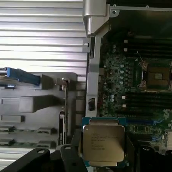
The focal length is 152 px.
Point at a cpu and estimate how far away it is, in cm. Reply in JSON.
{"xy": [104, 143], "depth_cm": 13.6}
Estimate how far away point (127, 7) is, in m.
0.232
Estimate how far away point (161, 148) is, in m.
0.378
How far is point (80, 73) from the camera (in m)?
0.407
